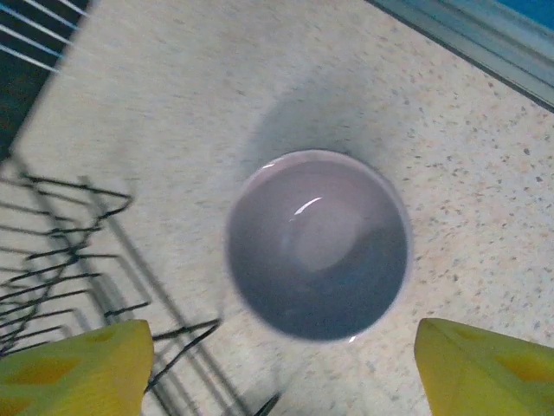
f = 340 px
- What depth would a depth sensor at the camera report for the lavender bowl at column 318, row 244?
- 26.0 centimeters
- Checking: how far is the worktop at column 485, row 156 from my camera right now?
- 22.1 centimeters
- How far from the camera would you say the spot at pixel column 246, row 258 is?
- 22.9 centimeters
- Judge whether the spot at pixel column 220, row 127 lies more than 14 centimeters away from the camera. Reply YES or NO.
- YES
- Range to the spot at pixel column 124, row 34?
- 35.3 centimeters
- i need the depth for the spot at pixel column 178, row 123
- 31.9 centimeters
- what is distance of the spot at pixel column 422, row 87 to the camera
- 23.8 centimeters
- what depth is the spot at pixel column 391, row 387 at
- 23.7 centimeters
